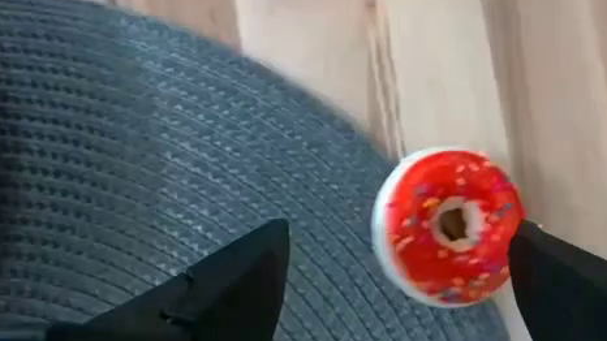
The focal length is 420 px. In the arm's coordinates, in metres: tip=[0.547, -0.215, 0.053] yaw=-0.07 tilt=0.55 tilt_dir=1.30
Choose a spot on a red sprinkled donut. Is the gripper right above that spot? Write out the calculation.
Red sprinkled donut: pixel (450, 225)
Where the gripper would land: (406, 244)
Offset right in the picture ~ 0.012 m
Offset up in the picture ~ 0.005 m
Picture right, in the arm's axes = (cos(yaw), sin(yaw)) = (cos(-0.07), sin(-0.07)) = (0.998, -0.070)
Picture up, in the arm's axes = (-sin(yaw), cos(yaw)) = (0.070, 0.998)
Move = offset right * picture right + offset up * picture up = 0.012 * (0.998, -0.070) + 0.005 * (0.070, 0.998) = (0.012, 0.004) m
Target = tip + move = (0.547, -0.215) + (0.012, 0.004) = (0.559, -0.211) m
Length of the move = sqrt(0.012**2 + 0.004**2) = 0.013 m
Lined up (within 0.02 m)? 0.013 < 0.02, so yes
